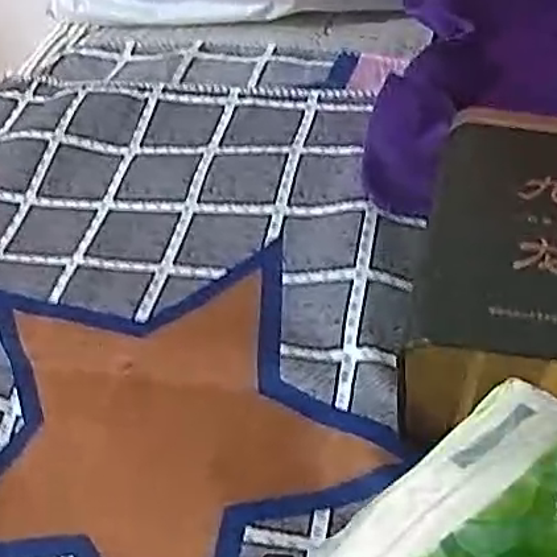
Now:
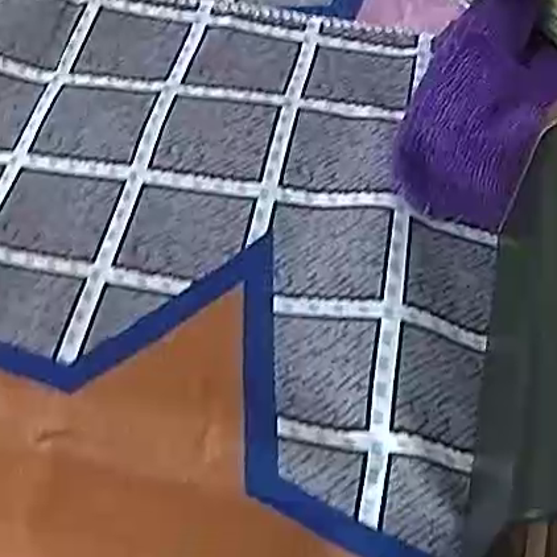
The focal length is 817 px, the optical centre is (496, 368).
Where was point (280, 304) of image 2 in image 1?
[287, 278]
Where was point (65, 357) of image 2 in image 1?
[140, 318]
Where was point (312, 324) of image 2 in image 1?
[307, 288]
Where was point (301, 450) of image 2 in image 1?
[295, 363]
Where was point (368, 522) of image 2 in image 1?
[341, 406]
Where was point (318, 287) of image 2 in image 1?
[312, 264]
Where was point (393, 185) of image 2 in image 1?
[365, 195]
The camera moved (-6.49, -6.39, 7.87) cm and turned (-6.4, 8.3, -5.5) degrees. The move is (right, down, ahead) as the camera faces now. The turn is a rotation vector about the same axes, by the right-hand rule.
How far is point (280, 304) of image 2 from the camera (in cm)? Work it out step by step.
Match in image 1: (287, 278)
Lens distortion: too large to triangulate
Depth ≈ 22.2 cm
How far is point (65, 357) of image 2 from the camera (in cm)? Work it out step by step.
Match in image 1: (140, 318)
Lens distortion: too large to triangulate
Depth ≈ 19.3 cm
